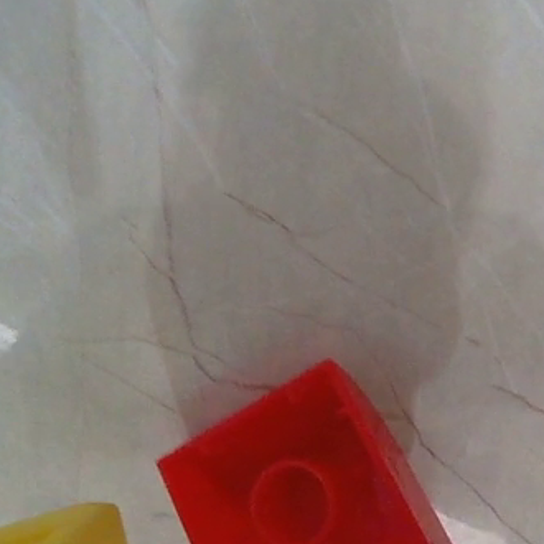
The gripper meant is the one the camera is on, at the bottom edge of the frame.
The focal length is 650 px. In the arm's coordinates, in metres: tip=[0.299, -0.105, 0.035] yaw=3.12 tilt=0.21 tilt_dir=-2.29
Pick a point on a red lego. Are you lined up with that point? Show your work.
Red lego: at (327, 528)
Going straight down, the gripper lands at: (363, 537)
Gap right in the picture ≈ -0.005 m
Gap up in the picture ≈ 0.006 m
Picture right, in the arm's axes = (cos(yaw), sin(yaw)) = (cos(3.12), sin(3.12)) = (-1.000, 0.022)
Picture up, in the arm's axes = (-sin(yaw), cos(yaw)) = (-0.022, -1.000)
Move = gap right * picture right + gap up * picture up = -0.005 * (-1.000, 0.022) + 0.006 * (-0.022, -1.000) = (0.005, -0.006) m
New position = tip + move = (0.299, -0.105) + (0.005, -0.006) = (0.304, -0.111) m
Distance to move = sqrt(0.005^2 + (-0.006)^2) = 0.008 m
Lined up (within 0.02 m)? 0.008 < 0.02, so yes
